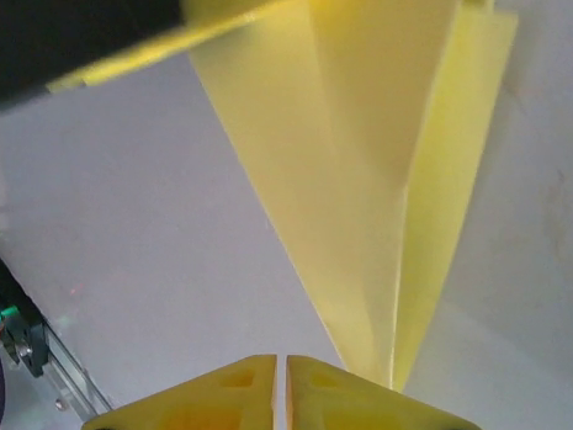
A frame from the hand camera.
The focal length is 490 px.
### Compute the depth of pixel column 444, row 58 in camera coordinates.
roughly 0.087m

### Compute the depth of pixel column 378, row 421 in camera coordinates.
roughly 0.072m

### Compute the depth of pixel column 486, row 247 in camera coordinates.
roughly 0.095m

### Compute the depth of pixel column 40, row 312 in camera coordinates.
roughly 0.339m

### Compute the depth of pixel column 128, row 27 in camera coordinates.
roughly 0.064m

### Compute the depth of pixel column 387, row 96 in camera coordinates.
roughly 0.098m

